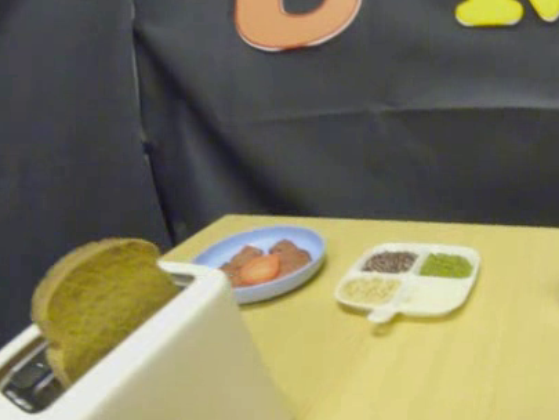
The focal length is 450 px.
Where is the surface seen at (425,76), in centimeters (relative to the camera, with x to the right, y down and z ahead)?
(24.6, -28.4, 75.5)

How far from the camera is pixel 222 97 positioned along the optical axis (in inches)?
37.56

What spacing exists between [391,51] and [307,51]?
171 millimetres

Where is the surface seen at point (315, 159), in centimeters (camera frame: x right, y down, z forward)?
(6.9, -11.5, 90.0)

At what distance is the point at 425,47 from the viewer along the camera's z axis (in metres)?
0.741

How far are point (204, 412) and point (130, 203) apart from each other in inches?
34.98

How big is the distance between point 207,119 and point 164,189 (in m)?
0.230

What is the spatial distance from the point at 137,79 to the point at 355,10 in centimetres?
55.5

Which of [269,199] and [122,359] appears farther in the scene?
[269,199]

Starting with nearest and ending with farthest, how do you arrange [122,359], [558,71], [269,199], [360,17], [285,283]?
[122,359] < [285,283] < [558,71] < [360,17] < [269,199]

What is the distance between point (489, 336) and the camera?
38.9cm

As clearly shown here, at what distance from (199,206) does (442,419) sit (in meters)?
0.850

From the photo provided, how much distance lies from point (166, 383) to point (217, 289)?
73 millimetres

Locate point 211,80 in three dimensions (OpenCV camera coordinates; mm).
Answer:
(-177, -320, 954)

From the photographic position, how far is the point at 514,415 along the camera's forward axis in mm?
280

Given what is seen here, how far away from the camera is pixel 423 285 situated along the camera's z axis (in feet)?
1.619

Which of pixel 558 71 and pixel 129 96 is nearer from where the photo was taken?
pixel 558 71

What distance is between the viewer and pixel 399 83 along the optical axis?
0.780 meters

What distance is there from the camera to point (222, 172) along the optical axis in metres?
1.025

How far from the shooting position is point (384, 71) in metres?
0.788

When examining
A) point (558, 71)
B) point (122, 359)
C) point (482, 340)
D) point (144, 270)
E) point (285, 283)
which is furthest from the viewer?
point (558, 71)

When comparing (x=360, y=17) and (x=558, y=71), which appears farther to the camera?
(x=360, y=17)

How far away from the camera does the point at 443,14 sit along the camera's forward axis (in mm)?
706
